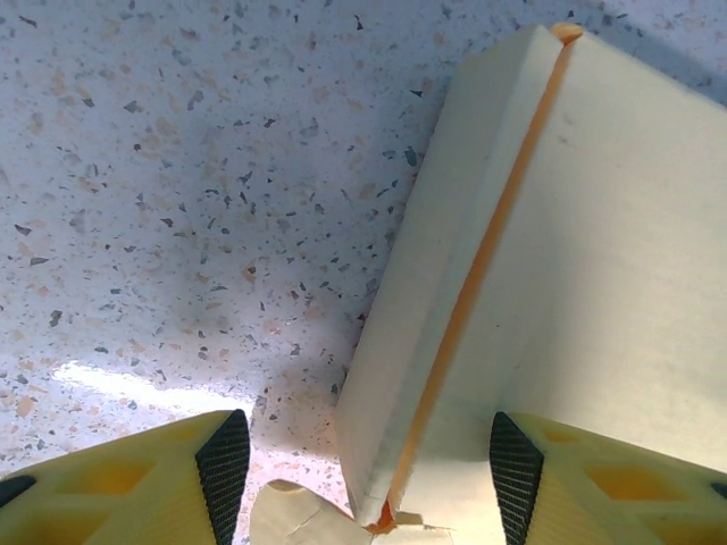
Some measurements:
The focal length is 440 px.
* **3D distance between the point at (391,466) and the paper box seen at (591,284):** 5.8 centimetres.
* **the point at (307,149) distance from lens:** 11.0 centimetres.
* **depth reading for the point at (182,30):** 9.8 centimetres.
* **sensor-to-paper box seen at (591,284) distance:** 9.3 centimetres.
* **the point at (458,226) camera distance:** 8.9 centimetres.
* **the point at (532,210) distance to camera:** 8.7 centimetres.
